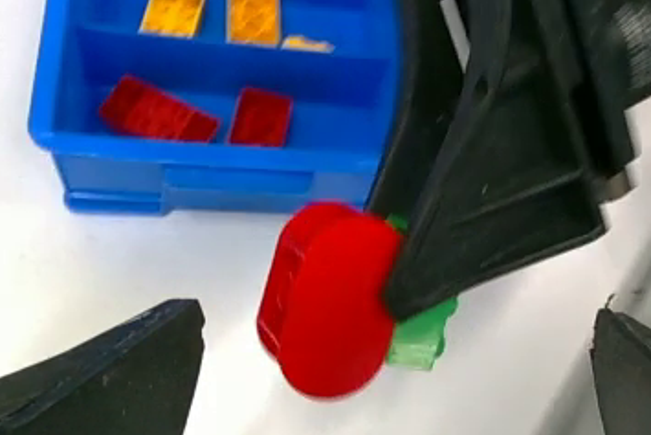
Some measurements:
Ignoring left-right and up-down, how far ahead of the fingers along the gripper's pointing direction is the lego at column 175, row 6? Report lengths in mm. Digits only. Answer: 321
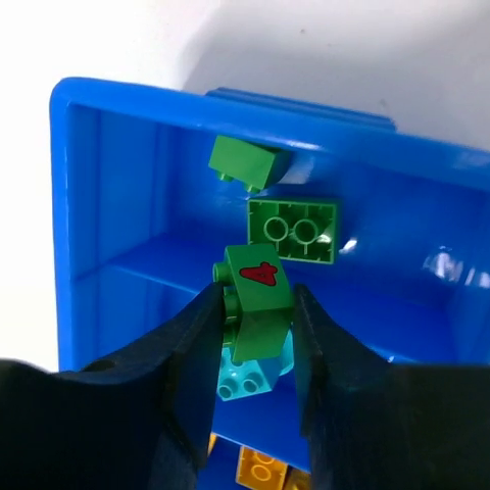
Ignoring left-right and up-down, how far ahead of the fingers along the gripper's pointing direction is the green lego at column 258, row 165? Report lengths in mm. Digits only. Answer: 72
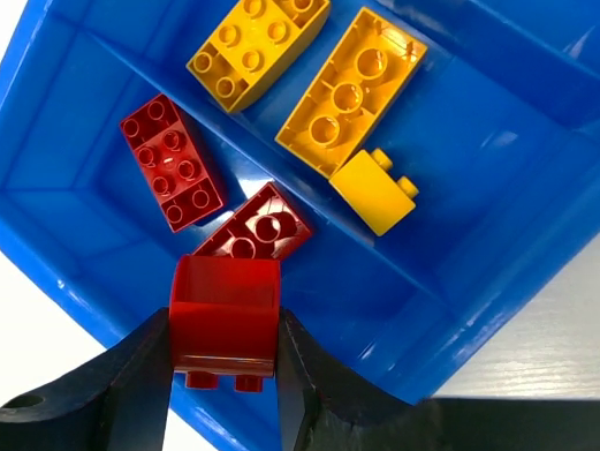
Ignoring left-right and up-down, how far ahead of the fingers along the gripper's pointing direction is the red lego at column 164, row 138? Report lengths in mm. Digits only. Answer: 107
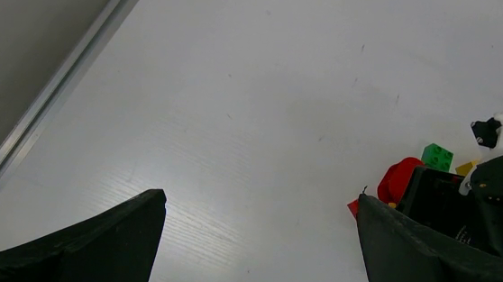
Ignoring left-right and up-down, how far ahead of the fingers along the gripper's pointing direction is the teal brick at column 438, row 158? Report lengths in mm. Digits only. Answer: 208
